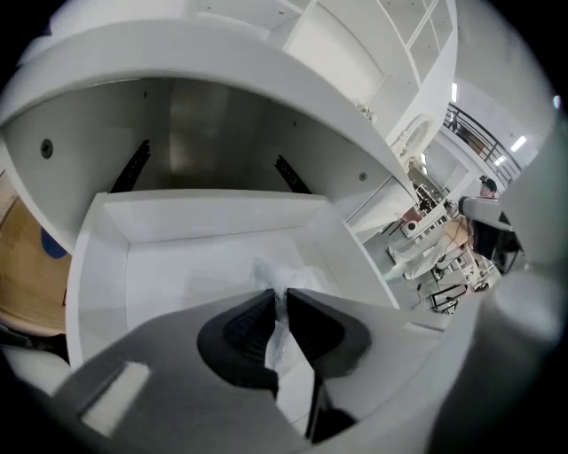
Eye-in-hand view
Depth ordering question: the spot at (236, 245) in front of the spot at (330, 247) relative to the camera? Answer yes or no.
yes

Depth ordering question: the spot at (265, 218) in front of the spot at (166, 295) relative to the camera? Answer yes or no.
no

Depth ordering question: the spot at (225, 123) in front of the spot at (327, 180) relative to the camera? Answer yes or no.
no

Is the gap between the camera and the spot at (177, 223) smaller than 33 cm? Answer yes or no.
yes

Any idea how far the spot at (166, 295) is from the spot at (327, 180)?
32.9 cm

